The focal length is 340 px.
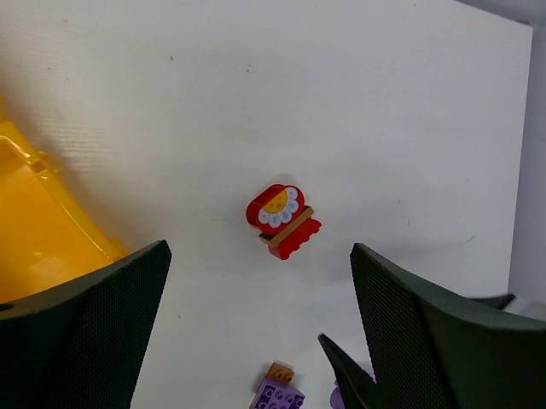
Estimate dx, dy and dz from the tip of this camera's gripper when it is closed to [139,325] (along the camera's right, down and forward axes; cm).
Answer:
(-4.1, 2.4, -3.1)

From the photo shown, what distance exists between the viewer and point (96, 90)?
30.8cm

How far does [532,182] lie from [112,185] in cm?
68.9

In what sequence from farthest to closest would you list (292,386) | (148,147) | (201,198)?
1. (292,386)
2. (201,198)
3. (148,147)

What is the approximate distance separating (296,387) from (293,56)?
1.368 ft

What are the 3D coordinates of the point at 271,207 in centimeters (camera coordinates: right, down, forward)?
(0.0, 0.1, 35.6)

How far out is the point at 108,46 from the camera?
0.308 m

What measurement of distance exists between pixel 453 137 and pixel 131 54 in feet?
1.503

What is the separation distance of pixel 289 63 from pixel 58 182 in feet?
0.891

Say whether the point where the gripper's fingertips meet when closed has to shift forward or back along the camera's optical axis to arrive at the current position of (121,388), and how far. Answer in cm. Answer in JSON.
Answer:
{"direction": "back", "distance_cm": 4.5}

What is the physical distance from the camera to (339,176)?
0.430 meters

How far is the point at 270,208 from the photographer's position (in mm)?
356

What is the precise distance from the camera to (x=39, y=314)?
7.0 cm

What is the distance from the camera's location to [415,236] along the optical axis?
1.634 feet

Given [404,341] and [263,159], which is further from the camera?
[263,159]

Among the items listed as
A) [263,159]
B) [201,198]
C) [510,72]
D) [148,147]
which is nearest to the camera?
[148,147]

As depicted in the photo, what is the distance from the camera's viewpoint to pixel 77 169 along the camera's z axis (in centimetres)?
30.8

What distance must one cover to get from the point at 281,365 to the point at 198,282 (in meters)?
0.162

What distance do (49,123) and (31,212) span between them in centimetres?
8.1

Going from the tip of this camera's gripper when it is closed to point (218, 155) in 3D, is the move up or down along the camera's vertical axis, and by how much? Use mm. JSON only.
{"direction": "up", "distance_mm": 73}

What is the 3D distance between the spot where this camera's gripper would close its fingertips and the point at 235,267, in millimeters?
244

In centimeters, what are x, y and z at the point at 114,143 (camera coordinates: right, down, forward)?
(-15.1, -6.1, 31.9)

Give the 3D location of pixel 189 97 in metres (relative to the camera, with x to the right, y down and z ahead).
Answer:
(-0.084, -0.112, 0.343)

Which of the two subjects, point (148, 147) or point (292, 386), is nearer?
point (148, 147)

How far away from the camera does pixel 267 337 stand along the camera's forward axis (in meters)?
0.412

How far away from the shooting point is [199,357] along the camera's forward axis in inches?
14.88

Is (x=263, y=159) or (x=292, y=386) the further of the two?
(x=292, y=386)
